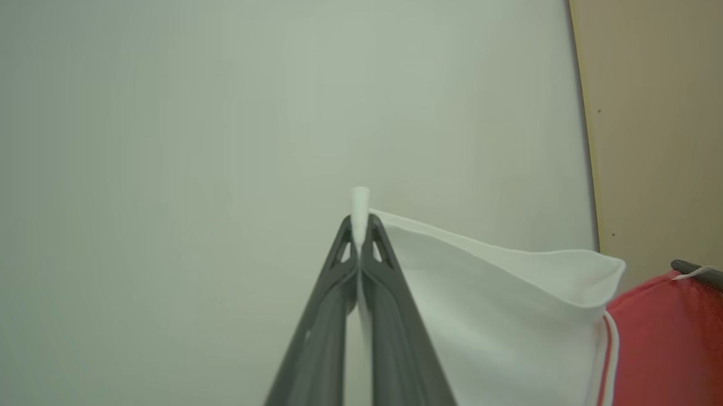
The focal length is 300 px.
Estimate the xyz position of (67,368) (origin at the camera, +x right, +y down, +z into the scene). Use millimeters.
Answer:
(-353, 200, 337)

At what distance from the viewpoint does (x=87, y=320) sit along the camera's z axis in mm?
355

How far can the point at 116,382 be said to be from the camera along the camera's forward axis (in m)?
0.362

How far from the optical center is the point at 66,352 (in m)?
0.338

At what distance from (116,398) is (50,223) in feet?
0.767

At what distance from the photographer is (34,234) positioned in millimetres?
333

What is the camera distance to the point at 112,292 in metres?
0.372

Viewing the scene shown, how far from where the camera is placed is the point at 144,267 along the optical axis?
389 mm

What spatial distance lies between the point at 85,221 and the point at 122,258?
0.064m

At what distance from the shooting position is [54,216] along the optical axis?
343mm

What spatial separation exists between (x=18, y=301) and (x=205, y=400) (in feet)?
0.857

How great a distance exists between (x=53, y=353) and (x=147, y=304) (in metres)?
0.108

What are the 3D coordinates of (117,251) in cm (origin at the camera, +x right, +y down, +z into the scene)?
(-31.8, 6.4, 37.6)

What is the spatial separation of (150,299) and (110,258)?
7.4 cm

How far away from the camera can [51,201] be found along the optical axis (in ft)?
1.117

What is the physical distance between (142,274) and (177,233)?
0.069 meters

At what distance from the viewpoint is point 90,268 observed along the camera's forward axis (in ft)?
1.184

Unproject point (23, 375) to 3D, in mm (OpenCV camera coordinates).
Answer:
(-388, 200, 312)
